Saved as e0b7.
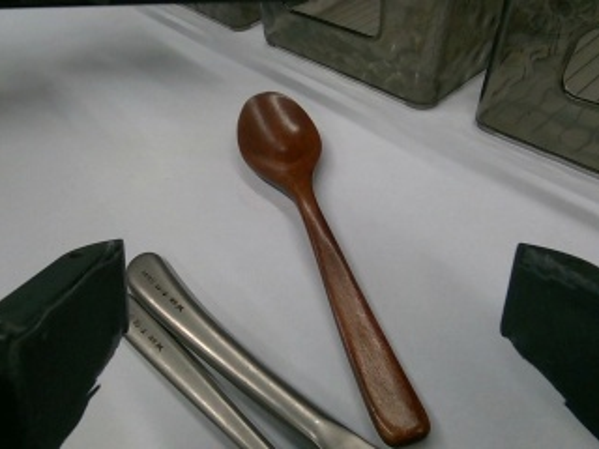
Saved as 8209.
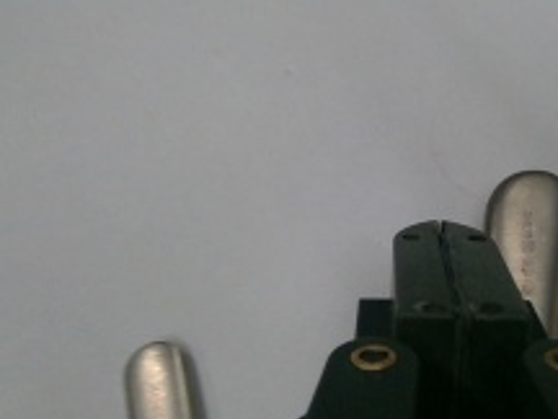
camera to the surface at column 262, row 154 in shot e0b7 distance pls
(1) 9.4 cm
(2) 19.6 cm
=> 2
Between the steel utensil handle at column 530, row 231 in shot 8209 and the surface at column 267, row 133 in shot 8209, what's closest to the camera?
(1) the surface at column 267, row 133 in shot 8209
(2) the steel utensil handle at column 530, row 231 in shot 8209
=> 2
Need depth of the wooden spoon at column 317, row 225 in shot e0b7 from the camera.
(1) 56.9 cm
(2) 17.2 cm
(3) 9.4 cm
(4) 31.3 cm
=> 2
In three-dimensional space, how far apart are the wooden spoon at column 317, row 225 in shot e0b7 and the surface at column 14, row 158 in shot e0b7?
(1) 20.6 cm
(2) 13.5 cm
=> 1
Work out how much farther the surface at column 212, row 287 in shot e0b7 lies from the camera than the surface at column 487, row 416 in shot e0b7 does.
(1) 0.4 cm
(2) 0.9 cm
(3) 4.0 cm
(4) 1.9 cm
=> 3
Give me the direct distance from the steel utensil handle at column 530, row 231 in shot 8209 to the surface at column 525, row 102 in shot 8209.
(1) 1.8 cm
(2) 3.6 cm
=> 2
